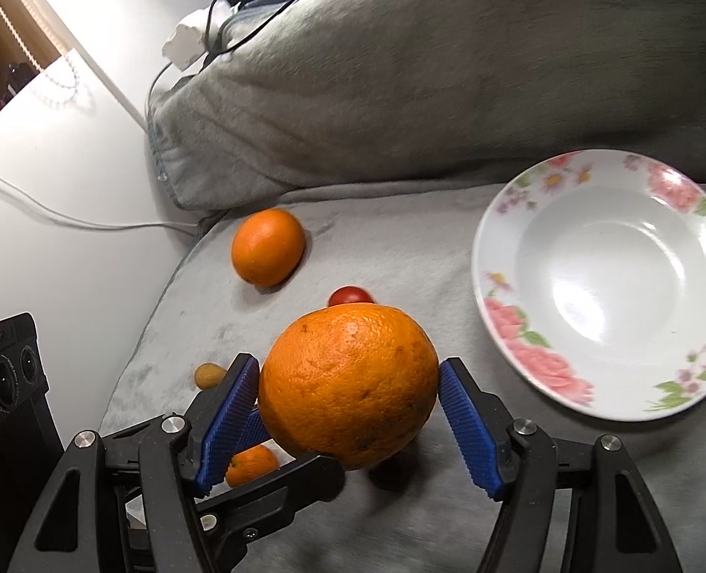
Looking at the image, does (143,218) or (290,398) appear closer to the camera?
(290,398)

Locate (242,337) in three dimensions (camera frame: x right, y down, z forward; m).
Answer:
(-0.100, 0.047, 0.279)

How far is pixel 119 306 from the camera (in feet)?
1.195

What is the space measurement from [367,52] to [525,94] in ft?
0.362

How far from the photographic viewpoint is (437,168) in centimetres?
26.1

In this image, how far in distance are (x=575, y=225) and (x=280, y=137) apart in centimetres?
26.5

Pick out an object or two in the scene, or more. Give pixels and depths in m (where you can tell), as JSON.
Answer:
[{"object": "red tomato", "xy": [351, 295]}, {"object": "small orange fruit", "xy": [252, 463], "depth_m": 0.165}, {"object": "floral white plate", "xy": [543, 282], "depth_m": 0.167}, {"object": "large orange", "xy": [348, 385], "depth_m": 0.095}, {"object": "thick grey pillow", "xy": [422, 62], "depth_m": 0.171}, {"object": "tan round fruit", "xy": [209, 375], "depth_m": 0.245}]

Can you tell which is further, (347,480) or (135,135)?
(135,135)

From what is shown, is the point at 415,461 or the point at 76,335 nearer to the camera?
the point at 415,461

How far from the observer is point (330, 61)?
0.194 m

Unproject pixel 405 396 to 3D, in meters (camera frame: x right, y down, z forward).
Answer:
(0.017, 0.035, 0.099)

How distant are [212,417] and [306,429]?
0.032 meters

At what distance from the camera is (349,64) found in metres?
0.191

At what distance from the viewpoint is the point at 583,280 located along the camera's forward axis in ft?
0.509

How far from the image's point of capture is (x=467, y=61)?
15.8 cm

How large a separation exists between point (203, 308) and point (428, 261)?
253 millimetres

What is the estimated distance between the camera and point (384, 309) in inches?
4.47

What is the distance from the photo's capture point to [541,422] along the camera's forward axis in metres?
0.131
